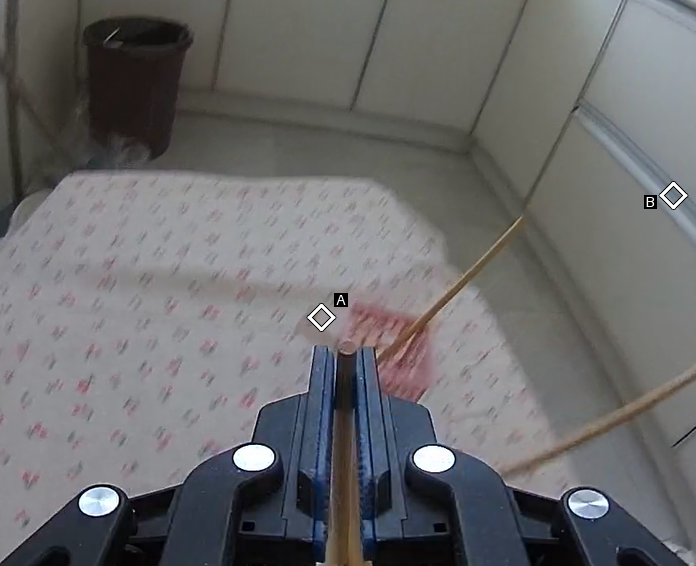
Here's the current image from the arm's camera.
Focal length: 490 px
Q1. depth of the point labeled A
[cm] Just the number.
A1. 53.9

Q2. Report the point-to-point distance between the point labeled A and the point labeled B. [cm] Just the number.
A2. 72.1

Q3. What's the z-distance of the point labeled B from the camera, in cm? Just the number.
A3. 78.6

